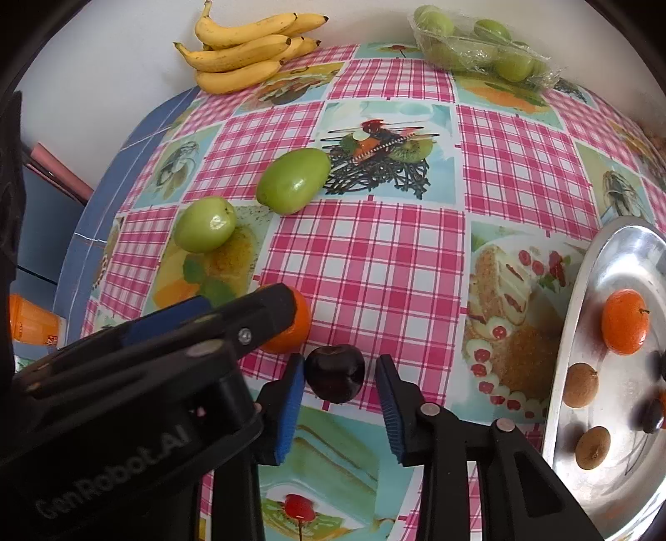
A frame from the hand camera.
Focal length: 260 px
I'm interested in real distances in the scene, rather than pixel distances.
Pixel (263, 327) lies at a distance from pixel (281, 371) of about 0.062 m.
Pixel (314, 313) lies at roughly 0.146 m from the camera.
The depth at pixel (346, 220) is 0.158 m.
